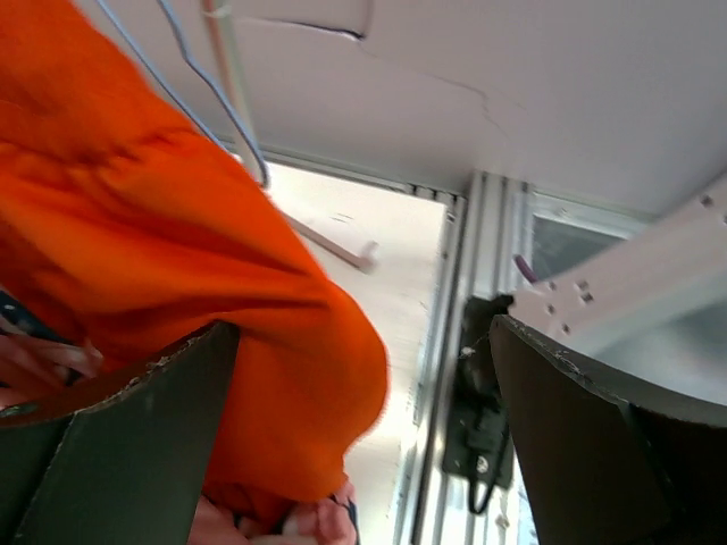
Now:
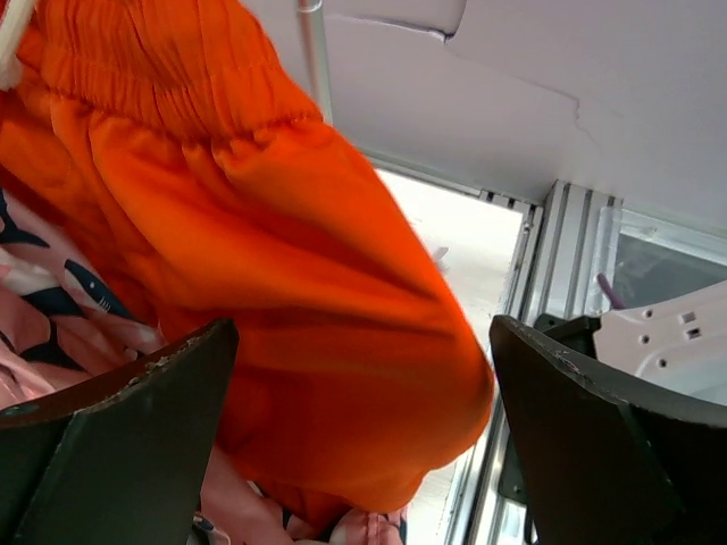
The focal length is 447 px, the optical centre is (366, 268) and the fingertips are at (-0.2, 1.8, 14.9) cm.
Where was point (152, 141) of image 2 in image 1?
[38, 164]
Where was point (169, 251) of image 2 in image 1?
[69, 264]
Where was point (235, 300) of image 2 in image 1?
[143, 300]
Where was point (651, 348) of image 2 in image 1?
[556, 316]
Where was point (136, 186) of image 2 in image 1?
[29, 207]
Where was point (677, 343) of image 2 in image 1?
[576, 309]
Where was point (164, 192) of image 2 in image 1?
[57, 210]
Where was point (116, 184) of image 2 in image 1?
[7, 207]
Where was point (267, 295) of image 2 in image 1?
[171, 293]
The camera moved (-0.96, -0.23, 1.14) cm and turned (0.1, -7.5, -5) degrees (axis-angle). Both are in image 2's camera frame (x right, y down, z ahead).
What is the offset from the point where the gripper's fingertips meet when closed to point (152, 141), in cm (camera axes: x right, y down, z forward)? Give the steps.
Same point in image 1: (38, 164)
Lens distortion: too large to triangulate
Depth: about 14.4 cm
Right of the camera = (x - centre x) * depth / focal length = (152 - 366) * 14.4 / 447 = -6.9 cm
Down from the camera = (y - centre y) * depth / focal length = (141 - 268) * 14.4 / 447 = -4.1 cm
Offset = (right, down, depth) - fingertips = (-6.9, -4.1, 14.4) - (-0.2, 1.8, 14.9) = (-6.7, -5.9, -0.5) cm
Is that point where the fingertips would close? no
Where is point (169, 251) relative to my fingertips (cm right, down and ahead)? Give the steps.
Same point in image 1: (69, 264)
Lens distortion: too large to triangulate
Depth: about 13.8 cm
Right of the camera = (x - centre x) * depth / focal length = (169 - 366) * 13.8 / 447 = -6.1 cm
Down from the camera = (y - centre y) * depth / focal length = (251 - 268) * 13.8 / 447 = -0.5 cm
Offset = (right, down, depth) - fingertips = (-6.1, -0.5, 13.8) - (-0.2, 1.8, 14.9) = (-5.9, -2.3, -1.1) cm
Is that point where the fingertips would close? no
